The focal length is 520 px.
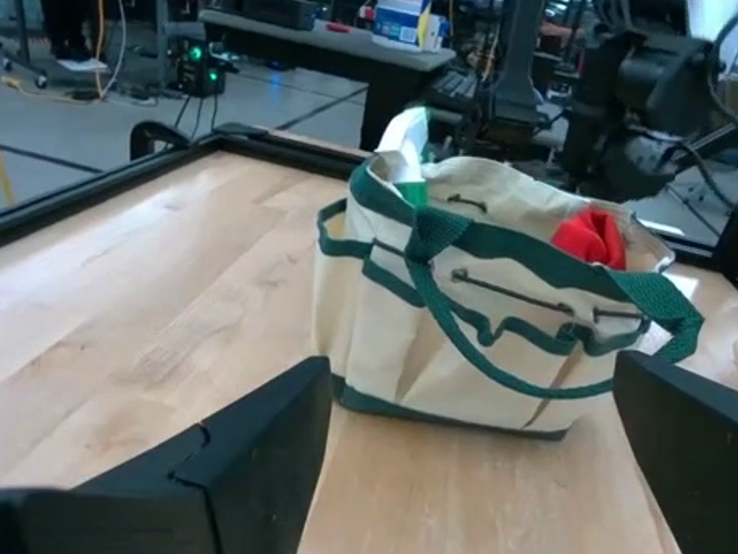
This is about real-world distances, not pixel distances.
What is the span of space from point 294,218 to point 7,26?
5.209 metres

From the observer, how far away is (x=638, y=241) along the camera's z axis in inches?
10.88

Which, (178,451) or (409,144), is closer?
(178,451)

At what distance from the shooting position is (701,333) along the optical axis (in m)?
0.503

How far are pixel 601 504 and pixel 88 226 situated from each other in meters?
0.469

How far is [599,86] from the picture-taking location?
1.475 ft

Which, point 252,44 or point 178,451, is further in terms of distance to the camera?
point 252,44

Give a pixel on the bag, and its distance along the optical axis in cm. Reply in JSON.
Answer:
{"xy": [498, 314], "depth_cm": 24.9}

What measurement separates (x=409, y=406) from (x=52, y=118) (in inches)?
157.33

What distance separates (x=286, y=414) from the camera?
83mm

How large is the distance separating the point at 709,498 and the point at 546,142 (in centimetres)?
65.7

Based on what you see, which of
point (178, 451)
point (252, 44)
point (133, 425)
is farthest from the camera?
point (252, 44)

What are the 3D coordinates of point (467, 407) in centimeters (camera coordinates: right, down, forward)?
(5.7, 7.6, 29.8)

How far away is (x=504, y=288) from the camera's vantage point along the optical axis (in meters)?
0.244

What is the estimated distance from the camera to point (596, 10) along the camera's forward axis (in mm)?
440

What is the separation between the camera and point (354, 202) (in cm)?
27.6

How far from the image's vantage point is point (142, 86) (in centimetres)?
438.0

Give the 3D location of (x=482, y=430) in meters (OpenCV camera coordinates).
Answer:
(0.074, 0.099, 0.333)
